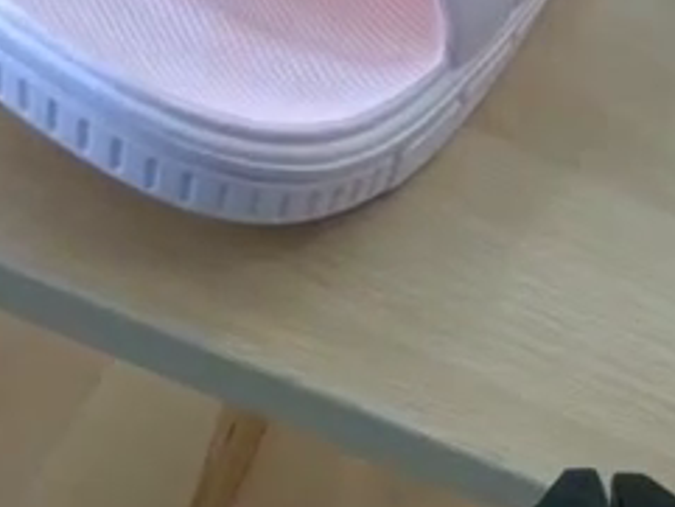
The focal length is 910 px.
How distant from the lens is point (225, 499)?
0.917 ft

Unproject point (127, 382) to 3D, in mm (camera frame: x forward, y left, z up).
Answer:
(303, 65, -41)

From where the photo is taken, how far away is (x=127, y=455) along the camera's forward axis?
286 millimetres

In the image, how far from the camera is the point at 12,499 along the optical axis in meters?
0.27

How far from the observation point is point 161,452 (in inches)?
11.32

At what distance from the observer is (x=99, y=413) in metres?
0.29

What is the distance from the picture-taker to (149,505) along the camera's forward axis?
0.905 ft

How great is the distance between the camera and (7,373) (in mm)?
298

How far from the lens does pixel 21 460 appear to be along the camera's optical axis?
27.9 cm

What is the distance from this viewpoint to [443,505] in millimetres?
288
